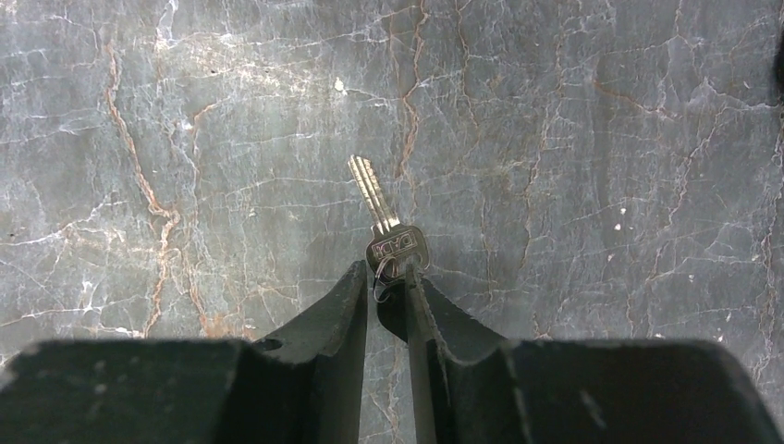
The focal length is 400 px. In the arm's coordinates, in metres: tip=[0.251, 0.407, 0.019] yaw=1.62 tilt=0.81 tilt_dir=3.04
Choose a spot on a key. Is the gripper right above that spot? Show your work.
Key: pixel (398, 244)
Where the gripper would land: (382, 263)
Gap right in the picture ~ 0.006 m
Gap up in the picture ~ 0.008 m
Picture right, in the arm's axes = (cos(yaw), sin(yaw)) = (cos(1.62), sin(1.62)) = (-0.049, 0.999)
Picture up, in the arm's axes = (-sin(yaw), cos(yaw)) = (-0.999, -0.049)
Move = gap right * picture right + gap up * picture up = 0.006 * (-0.049, 0.999) + 0.008 * (-0.999, -0.049) = (-0.008, 0.006) m
Goal = tip + move = (0.251, 0.407) + (-0.008, 0.006) = (0.243, 0.413) m
Distance to move = sqrt((-0.008)**2 + 0.006**2) = 0.010 m
Lined up (within 0.02 m)? 0.010 < 0.02, so yes
